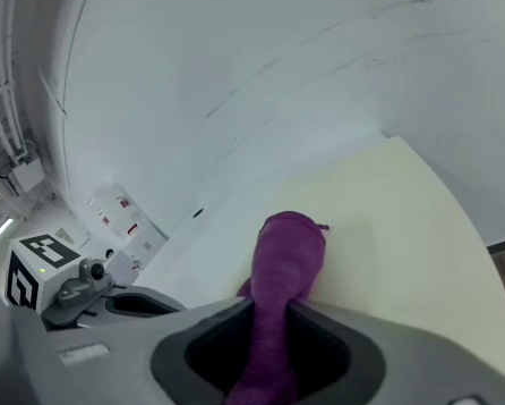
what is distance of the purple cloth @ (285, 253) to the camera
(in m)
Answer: 0.108 m
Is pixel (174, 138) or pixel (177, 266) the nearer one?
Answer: pixel (177, 266)
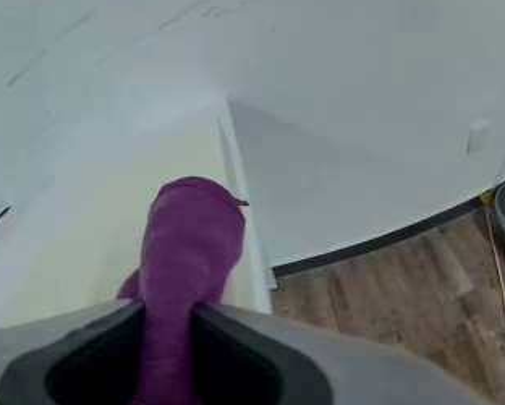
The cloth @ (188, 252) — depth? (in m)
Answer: 0.110 m
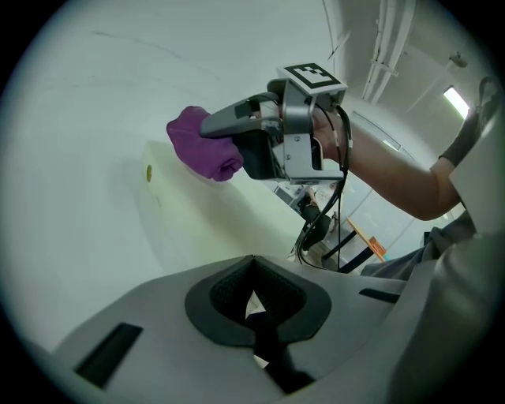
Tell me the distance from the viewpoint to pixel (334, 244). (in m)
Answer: 2.262 m
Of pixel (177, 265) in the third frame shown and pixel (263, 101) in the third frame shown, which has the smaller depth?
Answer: pixel (263, 101) in the third frame shown
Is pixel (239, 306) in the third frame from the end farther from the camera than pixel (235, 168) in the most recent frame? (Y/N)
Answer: N
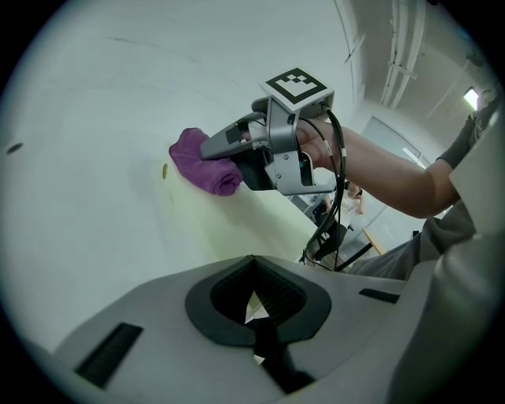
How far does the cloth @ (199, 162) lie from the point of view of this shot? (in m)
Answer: 0.168 m
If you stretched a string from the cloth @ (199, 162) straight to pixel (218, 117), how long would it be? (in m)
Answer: 0.465 m
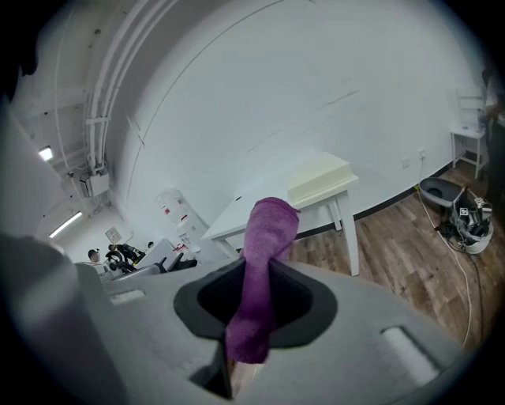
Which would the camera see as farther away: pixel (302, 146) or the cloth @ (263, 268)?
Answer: pixel (302, 146)
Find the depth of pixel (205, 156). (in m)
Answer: 1.146 m
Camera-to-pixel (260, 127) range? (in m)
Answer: 0.887 m
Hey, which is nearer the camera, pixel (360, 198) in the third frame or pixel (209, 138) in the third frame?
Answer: pixel (209, 138) in the third frame
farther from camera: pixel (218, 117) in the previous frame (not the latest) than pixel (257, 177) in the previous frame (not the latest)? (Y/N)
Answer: Y
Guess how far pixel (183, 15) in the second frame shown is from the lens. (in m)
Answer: 0.427 m
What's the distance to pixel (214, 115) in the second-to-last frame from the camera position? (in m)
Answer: 0.459 m
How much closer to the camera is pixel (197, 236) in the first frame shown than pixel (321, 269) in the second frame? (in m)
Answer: 0.464 m
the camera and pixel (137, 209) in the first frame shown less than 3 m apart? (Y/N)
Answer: Y
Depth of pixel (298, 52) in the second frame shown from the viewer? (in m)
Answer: 0.526 m
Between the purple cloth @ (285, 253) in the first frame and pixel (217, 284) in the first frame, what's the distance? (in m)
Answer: 0.268 m
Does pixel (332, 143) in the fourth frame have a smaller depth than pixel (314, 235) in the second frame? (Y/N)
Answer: Y
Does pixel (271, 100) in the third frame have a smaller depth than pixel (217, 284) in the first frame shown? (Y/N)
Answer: Y
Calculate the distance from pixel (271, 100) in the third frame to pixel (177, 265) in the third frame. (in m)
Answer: 0.235 m
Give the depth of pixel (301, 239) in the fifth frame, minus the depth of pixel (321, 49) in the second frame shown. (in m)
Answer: 0.750 m
